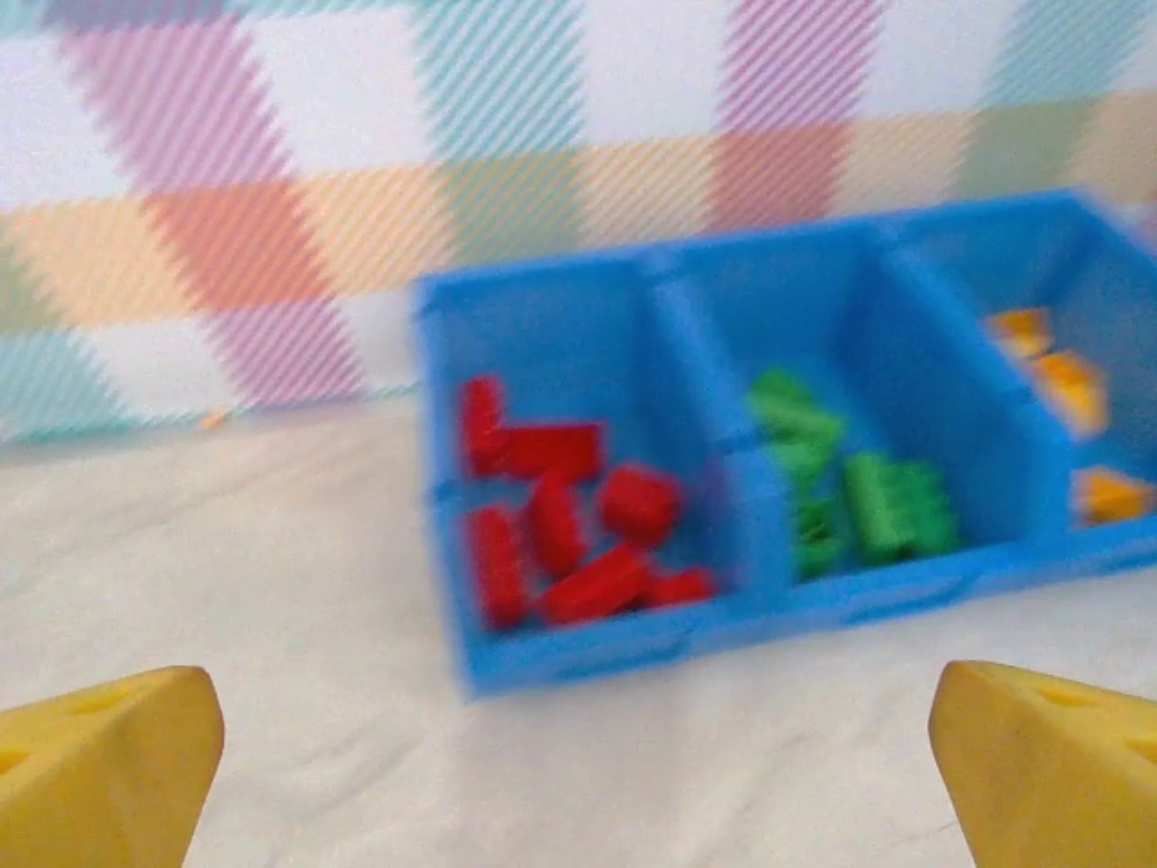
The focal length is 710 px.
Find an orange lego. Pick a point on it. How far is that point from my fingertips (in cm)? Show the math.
Where the fingertips would meet: pixel (574, 705), depth ≈ 9.3 cm
Orange lego: pixel (1071, 384), depth ≈ 48.0 cm
Forward = object depth - fingertip depth = 48.0 - 9.3 = 38.7 cm
Right of the fingertips ≈ 34.2 cm
Down from the fingertips ≈ -7.1 cm
Total distance = √(forward² + right² + down²) = √(38.7² + 34.2² + (-7.1)²) = 52.1 cm
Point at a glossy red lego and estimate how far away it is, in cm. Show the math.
Position in the image: (499, 570)
Edge pixels: (488, 507), (510, 628)
Size in pixels = √((510 - 488)² + (628 - 507)²) = 123 px
Actual size ≈ 7.0 cm
Distance from the camera = focal length × actual size / size in pixels = 710 × 7.0 / 123 = 40.4 cm
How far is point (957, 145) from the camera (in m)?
0.472
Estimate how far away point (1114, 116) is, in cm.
47.4
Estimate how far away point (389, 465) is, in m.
0.486
